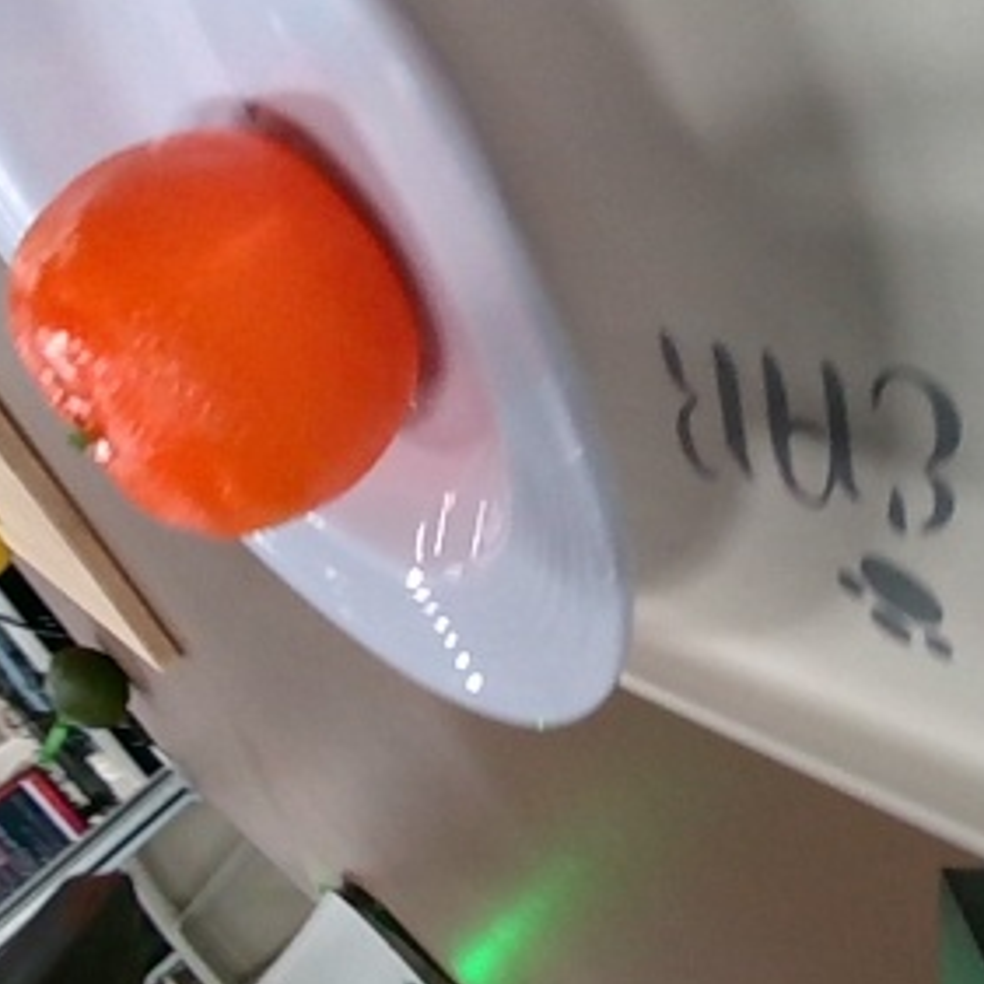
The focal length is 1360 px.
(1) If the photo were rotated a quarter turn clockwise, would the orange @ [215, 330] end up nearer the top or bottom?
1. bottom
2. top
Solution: 2
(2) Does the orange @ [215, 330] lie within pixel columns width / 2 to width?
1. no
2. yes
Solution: 1
